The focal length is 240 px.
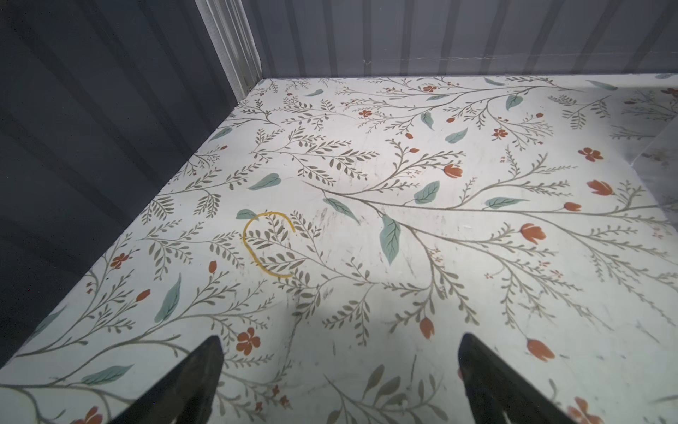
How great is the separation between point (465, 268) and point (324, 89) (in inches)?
11.33

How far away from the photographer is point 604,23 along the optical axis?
0.931 ft

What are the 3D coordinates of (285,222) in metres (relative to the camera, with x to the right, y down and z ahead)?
(-0.045, 0.008, 0.200)

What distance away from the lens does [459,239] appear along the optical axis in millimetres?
172

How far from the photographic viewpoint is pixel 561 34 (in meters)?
0.30

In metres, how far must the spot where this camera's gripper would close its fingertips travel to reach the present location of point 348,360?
0.05

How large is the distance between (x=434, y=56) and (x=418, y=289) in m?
0.34

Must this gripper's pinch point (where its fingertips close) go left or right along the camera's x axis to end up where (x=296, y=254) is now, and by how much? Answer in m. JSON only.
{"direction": "left", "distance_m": 0.031}

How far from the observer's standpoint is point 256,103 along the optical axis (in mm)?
337

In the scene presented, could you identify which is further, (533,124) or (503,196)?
(533,124)

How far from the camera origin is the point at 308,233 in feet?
0.63

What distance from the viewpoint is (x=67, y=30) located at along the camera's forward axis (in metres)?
0.21

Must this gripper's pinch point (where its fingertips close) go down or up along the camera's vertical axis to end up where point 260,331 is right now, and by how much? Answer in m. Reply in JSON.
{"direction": "down", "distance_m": 0.019}

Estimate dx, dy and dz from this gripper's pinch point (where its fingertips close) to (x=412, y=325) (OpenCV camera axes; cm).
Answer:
(4.4, 1.2, 4.7)

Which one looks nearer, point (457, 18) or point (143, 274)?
point (143, 274)

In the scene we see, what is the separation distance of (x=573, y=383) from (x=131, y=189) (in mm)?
394

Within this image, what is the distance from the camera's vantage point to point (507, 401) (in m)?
0.07

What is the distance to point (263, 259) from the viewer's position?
18.1cm

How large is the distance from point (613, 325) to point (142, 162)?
42.2cm

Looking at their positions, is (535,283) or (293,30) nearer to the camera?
(535,283)

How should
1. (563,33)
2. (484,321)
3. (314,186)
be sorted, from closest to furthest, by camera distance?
(484,321) → (314,186) → (563,33)

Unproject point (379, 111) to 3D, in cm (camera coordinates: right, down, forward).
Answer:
(4.9, -11.4, 28.8)

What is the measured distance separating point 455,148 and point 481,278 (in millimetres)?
127

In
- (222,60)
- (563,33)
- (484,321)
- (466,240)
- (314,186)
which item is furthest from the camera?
(222,60)

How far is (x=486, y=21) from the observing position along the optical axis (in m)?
0.31

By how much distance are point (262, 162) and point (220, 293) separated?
133 mm

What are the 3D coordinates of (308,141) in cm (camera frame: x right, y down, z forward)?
(-3.4, -7.4, 26.7)
